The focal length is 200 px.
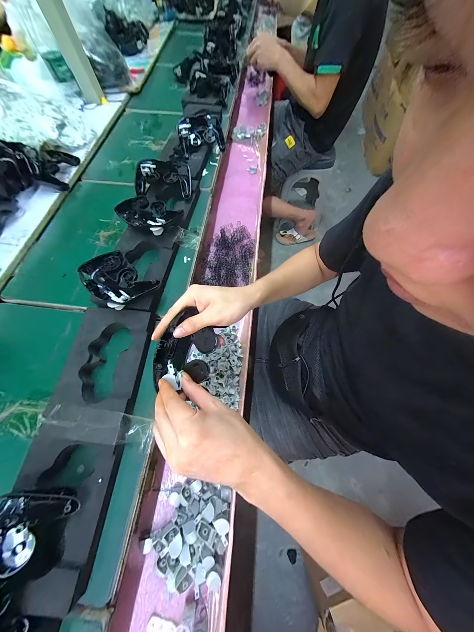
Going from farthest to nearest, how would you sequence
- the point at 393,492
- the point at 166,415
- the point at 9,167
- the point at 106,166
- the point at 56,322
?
1. the point at 393,492
2. the point at 106,166
3. the point at 9,167
4. the point at 56,322
5. the point at 166,415

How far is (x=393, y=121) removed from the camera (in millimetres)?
1505

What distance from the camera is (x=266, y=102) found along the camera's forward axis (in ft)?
3.226

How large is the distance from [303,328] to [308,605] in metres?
1.126

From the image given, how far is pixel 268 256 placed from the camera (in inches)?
59.07

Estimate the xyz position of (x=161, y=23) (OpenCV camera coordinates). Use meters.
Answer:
(-0.410, -1.599, 1.088)

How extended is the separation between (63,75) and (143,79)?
1.016 ft

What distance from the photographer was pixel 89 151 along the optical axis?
641 mm

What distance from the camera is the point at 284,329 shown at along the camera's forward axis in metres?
0.541

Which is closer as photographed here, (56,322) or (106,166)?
(56,322)

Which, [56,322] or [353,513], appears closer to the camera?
[353,513]

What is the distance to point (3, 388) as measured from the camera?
36.4 cm

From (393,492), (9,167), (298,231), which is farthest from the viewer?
(298,231)

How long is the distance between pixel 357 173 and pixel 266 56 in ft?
4.168

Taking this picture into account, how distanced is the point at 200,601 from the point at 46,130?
3.799ft

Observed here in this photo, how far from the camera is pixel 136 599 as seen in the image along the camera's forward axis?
32.3 centimetres

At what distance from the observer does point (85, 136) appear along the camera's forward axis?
0.644 metres

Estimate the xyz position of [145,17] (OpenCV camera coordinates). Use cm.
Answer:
(-46.9, -152.0, 101.4)

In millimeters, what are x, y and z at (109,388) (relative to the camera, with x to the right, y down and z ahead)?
(-231, 131, 360)

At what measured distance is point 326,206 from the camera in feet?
5.646

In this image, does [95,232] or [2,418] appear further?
[95,232]

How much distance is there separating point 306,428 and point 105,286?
1.750 ft

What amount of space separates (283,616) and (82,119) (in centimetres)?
193.8
